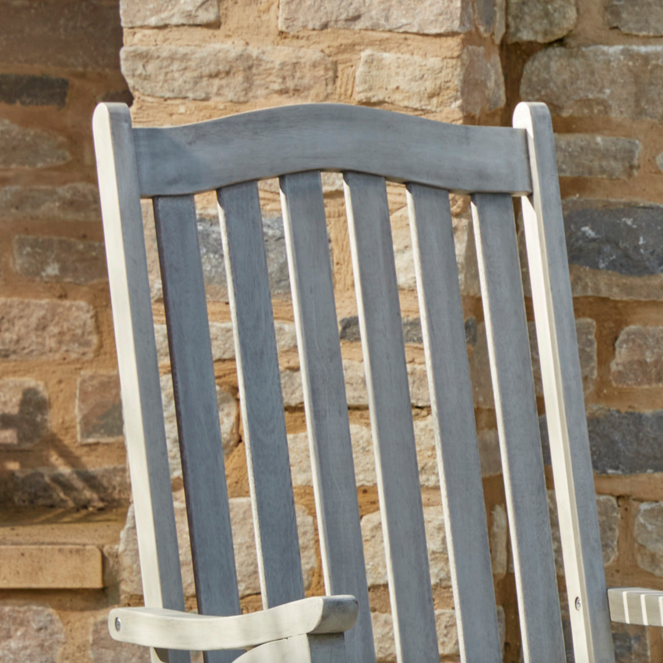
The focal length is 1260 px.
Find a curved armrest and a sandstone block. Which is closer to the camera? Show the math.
Curved armrest: pixel (231, 627), depth ≈ 131.8 cm
Sandstone block: pixel (227, 72), depth ≈ 202.1 cm
Depths: 131.8 < 202.1
Answer: curved armrest
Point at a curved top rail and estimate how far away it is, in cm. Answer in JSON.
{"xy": [329, 150], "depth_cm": 159.0}
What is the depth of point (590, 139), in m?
2.267
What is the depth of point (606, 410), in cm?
226.6
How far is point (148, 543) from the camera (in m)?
1.475
